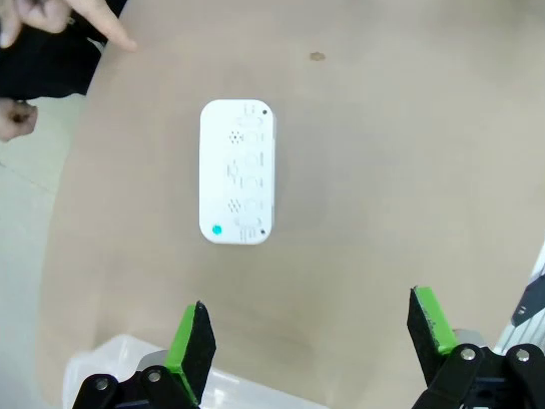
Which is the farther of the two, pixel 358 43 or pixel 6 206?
pixel 6 206

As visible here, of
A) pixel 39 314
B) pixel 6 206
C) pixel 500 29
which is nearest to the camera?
pixel 500 29

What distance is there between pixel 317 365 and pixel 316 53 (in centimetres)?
35.8

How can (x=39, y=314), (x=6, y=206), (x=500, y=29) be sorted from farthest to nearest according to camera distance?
(x=6, y=206), (x=39, y=314), (x=500, y=29)

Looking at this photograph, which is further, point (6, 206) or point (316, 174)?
point (6, 206)

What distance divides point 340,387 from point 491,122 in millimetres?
369

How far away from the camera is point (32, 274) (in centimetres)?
137.4

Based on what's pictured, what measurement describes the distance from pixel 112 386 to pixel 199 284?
1.032ft

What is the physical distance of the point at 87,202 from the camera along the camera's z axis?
1.299 feet

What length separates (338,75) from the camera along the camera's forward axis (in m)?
0.366

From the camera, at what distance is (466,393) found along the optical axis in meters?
0.075

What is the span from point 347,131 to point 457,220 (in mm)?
162

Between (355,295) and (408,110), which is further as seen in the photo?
(355,295)

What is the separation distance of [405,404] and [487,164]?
1.063 ft

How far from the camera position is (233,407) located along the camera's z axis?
1.376ft

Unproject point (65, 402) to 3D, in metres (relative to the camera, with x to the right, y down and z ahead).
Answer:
(-0.233, 0.220, 0.316)

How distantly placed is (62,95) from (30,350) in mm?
1488

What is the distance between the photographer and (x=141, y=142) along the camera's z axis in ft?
1.262

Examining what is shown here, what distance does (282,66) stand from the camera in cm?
36.8

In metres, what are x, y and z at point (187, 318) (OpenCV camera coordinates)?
(-0.032, 0.042, 0.128)

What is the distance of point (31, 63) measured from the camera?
1.340 ft

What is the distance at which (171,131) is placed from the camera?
382mm

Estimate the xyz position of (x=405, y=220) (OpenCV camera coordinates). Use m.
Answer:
(0.145, 0.017, 0.380)
